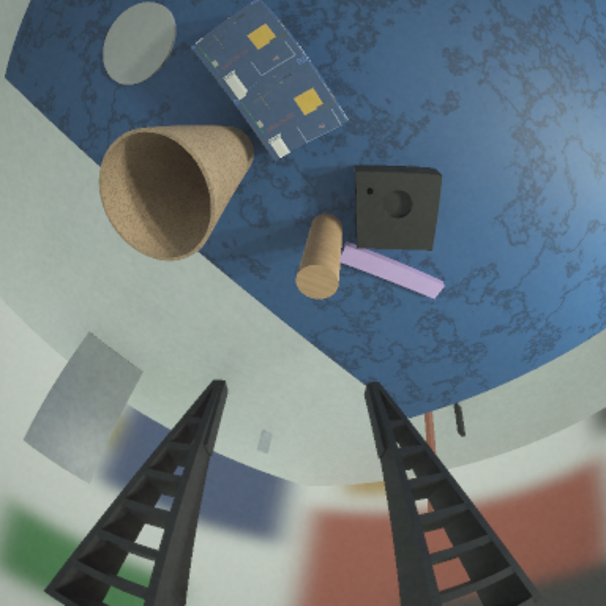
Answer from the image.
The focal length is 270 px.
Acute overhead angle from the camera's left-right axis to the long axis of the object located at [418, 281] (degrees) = 17
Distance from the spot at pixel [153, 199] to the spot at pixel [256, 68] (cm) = 12.2
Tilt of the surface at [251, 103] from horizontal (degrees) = 0
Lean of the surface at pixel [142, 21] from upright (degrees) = 90
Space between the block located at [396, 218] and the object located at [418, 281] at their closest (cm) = 0.9
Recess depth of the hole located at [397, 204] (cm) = 0.6
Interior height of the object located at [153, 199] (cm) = 11.7
